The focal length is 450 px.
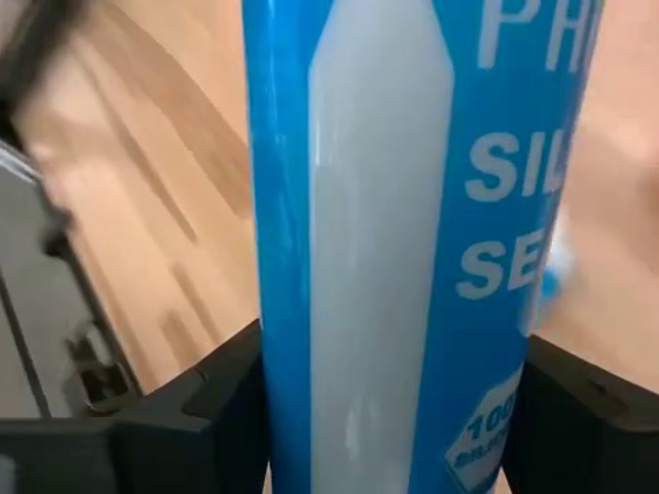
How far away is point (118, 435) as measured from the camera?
0.038 metres

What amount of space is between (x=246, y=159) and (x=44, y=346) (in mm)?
1919

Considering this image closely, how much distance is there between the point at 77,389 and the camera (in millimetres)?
378

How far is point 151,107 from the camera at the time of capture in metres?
0.462

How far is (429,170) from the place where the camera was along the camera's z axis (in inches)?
2.05

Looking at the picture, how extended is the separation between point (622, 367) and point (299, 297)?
9.61 inches

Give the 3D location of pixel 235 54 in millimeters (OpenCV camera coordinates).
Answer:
(-87, -178, 411)

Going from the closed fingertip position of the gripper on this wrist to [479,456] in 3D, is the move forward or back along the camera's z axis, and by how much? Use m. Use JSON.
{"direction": "back", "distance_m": 0.038}

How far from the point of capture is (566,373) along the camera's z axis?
0.231 feet

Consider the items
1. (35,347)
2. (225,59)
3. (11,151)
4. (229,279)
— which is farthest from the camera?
(35,347)

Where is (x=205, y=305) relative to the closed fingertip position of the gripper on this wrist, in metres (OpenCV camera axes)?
(-0.121, 0.032, 0.282)

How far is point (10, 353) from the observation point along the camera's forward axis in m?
2.042

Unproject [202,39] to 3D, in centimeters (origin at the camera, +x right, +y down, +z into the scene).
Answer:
(-12.4, -20.4, 43.6)

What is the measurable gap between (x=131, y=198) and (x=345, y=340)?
45.4 centimetres

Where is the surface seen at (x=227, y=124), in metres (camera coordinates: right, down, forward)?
(-0.093, -0.111, 0.405)

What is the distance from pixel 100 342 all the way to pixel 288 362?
1.448 feet

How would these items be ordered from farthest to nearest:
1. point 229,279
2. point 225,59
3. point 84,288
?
point 84,288 > point 225,59 > point 229,279

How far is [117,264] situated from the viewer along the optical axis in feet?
1.504

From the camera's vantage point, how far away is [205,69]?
16.87 inches

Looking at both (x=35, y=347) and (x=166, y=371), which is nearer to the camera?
(x=166, y=371)

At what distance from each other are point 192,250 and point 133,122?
17.3 centimetres

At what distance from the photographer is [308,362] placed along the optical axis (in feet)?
0.213

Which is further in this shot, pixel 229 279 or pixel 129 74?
pixel 129 74

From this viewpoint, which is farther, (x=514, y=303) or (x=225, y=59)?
(x=225, y=59)

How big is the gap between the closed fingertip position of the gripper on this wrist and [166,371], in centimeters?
34.8

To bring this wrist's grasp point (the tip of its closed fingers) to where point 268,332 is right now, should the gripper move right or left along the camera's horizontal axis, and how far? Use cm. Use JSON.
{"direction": "left", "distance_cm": 2.2}

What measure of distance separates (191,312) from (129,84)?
0.269 meters
